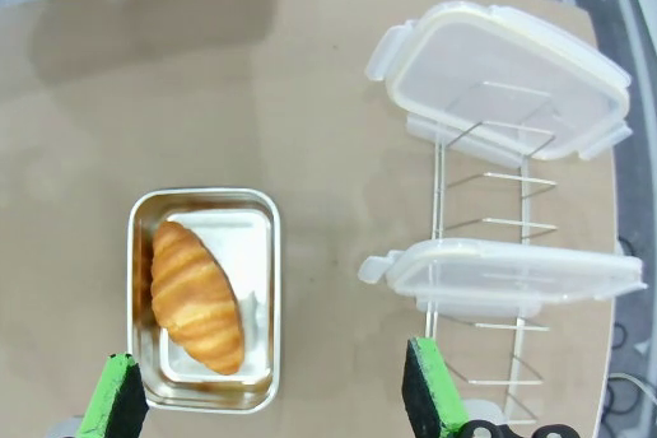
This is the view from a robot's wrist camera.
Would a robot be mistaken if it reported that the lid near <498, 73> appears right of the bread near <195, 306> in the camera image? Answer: no
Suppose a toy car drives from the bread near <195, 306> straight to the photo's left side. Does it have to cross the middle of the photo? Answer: no
